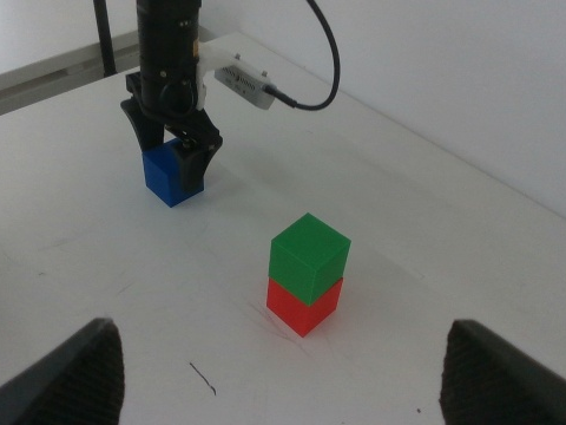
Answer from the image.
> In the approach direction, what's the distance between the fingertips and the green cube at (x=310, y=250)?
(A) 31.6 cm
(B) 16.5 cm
A
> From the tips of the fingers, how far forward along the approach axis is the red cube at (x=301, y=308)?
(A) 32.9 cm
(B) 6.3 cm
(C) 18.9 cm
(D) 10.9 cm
A
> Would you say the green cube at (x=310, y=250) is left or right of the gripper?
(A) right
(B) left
A
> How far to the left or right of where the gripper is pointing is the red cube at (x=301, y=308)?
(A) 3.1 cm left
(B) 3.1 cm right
B
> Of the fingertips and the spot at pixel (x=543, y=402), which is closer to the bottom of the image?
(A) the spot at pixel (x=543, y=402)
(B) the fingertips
A
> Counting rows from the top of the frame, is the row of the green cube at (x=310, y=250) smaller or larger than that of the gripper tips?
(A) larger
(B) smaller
B
